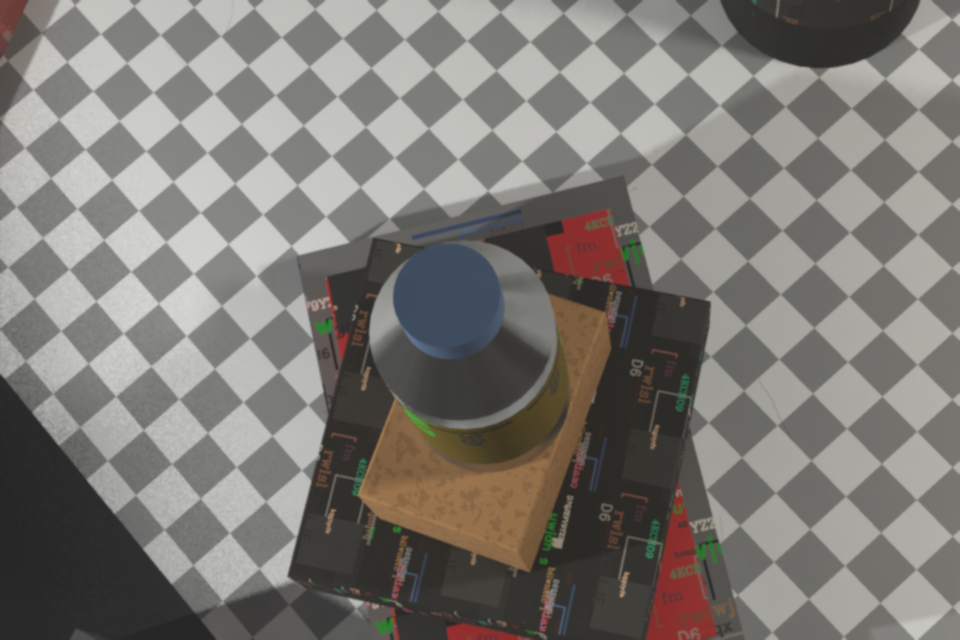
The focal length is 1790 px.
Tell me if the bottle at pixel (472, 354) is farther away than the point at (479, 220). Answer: No.
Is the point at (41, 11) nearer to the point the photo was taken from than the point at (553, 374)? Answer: No.
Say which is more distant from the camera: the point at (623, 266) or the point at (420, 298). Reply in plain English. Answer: Of the point at (623, 266) and the point at (420, 298), the more distant from the viewpoint is the point at (623, 266).
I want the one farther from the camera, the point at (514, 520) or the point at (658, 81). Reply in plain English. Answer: In this photo, of the point at (514, 520) and the point at (658, 81), the more distant one is the point at (658, 81).
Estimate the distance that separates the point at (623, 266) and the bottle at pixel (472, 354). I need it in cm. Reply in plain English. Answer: As the crow flies, the point at (623, 266) to the bottle at pixel (472, 354) is 21.2cm.
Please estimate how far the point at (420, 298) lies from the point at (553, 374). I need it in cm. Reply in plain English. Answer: As the crow flies, the point at (420, 298) to the point at (553, 374) is 6.4cm.
